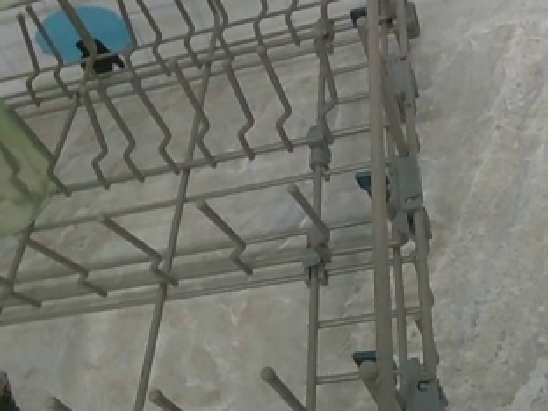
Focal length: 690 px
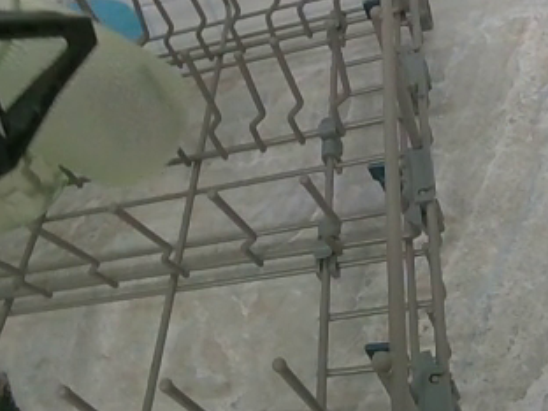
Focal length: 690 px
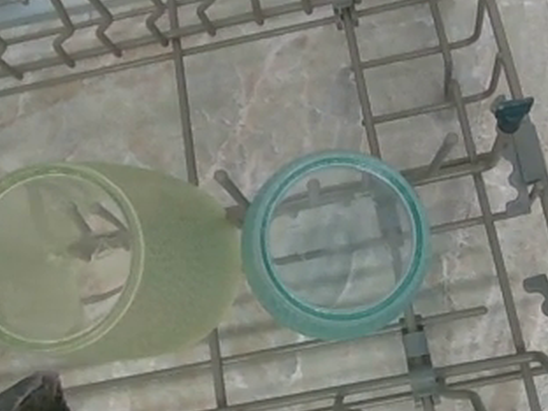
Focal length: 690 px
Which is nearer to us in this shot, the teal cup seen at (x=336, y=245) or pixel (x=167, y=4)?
It looks like the teal cup seen at (x=336, y=245) is nearer.
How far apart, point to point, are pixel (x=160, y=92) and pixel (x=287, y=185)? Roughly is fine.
Best guess: 0.20 m.
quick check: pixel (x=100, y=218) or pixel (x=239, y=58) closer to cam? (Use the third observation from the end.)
Pixel (x=100, y=218) is closer.
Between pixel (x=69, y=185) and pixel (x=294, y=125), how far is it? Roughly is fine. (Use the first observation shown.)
0.17 m
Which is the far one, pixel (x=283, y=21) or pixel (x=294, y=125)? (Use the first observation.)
Probably pixel (x=283, y=21).
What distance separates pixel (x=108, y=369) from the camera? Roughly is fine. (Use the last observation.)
Approximately 0.36 m.
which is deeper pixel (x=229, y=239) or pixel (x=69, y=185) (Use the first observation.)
Probably pixel (x=69, y=185).
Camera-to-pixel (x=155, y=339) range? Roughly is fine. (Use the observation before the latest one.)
0.41 m from the camera.
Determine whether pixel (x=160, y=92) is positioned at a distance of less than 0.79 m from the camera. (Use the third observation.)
Yes.
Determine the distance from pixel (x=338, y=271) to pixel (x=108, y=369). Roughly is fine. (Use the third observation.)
It comes to 0.19 m.
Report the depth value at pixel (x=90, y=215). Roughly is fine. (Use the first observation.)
That's 0.46 m.
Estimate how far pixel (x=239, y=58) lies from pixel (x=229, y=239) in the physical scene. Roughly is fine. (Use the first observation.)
About 0.18 m.
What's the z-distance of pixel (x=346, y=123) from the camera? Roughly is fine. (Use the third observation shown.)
Approximately 0.37 m.
